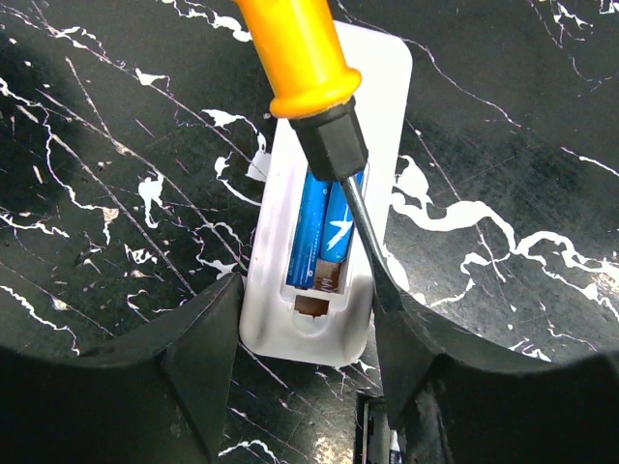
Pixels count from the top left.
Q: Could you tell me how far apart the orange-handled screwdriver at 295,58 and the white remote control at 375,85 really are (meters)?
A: 0.080
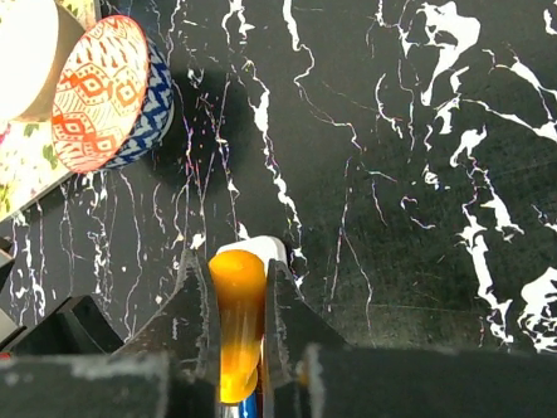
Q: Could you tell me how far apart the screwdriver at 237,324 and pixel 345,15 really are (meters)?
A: 0.235
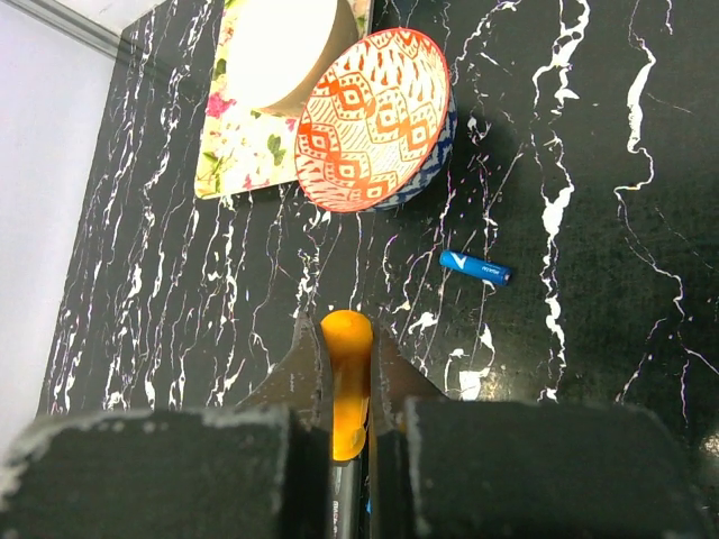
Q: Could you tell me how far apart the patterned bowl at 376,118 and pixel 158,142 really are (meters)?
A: 0.375
